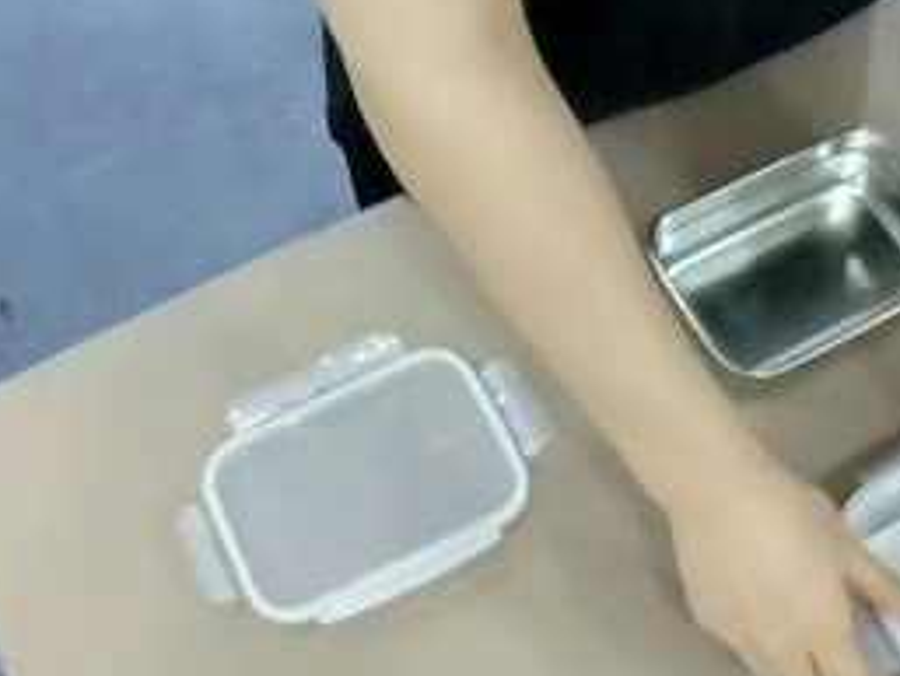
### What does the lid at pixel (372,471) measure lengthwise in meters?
0.231

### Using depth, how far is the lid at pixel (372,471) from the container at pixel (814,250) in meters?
0.329

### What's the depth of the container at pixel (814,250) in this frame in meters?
0.828

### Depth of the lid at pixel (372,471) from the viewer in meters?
0.785

